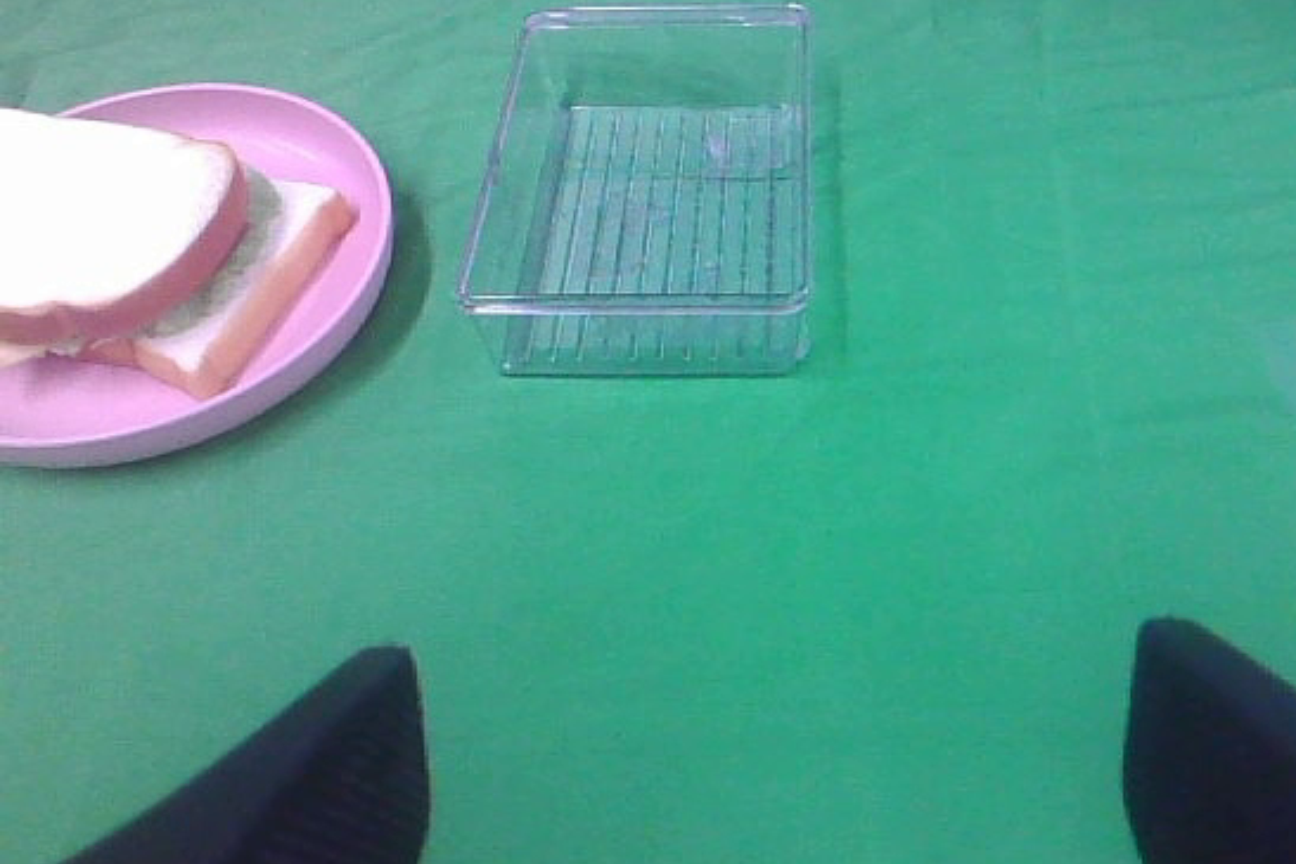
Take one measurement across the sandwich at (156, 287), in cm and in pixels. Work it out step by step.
Real size ≈ 9.6 cm
Edges: (142, 370), (182, 137)
Size in the image = sqrt((182 - 142)^2 + (370 - 137)^2) = 236 px
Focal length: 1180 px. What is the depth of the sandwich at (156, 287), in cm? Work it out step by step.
Depth = focal length * real size / size in the image = 1180 * 9.6 / 236 = 48.0 cm
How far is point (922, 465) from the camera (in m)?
0.435
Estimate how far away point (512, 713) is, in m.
0.379
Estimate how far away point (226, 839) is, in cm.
8.1
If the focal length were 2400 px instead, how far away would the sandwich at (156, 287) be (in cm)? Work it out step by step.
Depth = focal length * real size / size in the image = 2400 * 9.6 / 236 = 97.6 cm
